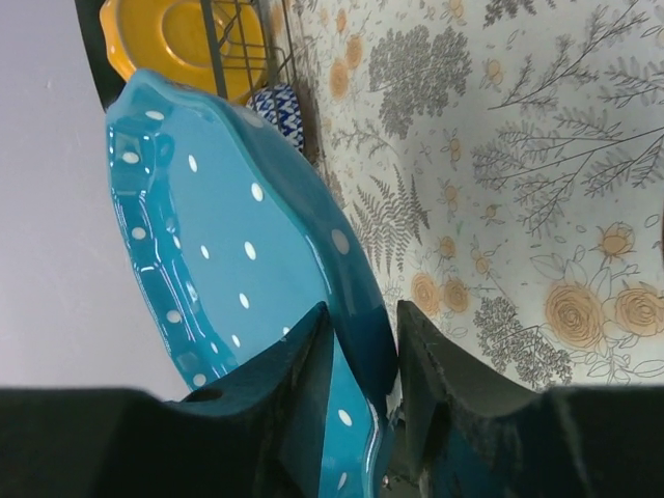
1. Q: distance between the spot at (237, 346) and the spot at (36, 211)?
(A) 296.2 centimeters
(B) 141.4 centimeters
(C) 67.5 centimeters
(C) 67.5 centimeters
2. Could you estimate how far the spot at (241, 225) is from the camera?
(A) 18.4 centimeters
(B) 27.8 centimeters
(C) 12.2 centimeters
(A) 18.4 centimeters
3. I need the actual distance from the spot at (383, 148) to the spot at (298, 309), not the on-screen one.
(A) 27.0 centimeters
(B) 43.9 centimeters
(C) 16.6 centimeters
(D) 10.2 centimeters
(A) 27.0 centimeters
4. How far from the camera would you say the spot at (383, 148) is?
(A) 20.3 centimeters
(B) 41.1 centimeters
(B) 41.1 centimeters
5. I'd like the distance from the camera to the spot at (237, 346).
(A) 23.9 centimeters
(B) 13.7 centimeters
(A) 23.9 centimeters
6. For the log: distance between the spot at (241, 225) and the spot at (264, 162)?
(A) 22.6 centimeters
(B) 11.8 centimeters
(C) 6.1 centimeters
(C) 6.1 centimeters
